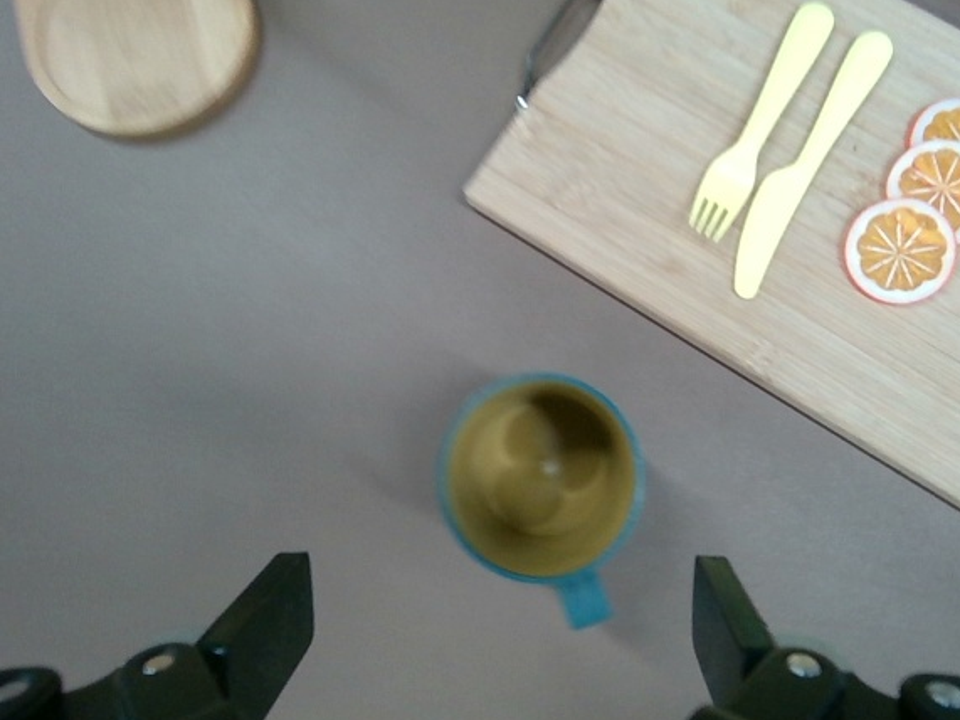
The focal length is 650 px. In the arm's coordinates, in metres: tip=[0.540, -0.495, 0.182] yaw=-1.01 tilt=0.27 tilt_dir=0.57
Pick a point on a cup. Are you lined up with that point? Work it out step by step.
Cup: at (542, 478)
Where the gripper would land: (527, 527)
Error right in the image ≈ 0.008 m
Error up in the image ≈ 0.026 m
Image right, in the arm's axes = (cos(yaw), sin(yaw)) = (cos(-1.01), sin(-1.01)) = (0.532, -0.847)
Image up, in the arm's axes = (-sin(yaw), cos(yaw)) = (0.847, 0.532)
Move = error right × image right + error up × image up = 0.008 × (0.532, -0.847) + 0.026 × (0.847, 0.532) = (0.026, 0.007) m
Target = tip + move = (0.540, -0.495) + (0.026, 0.007) = (0.566, -0.488) m
Distance to move = √(0.026² + 0.007²) = 0.027 m
Lined up (within 0.02 m)? 0.027 ≥ 0.02, so no
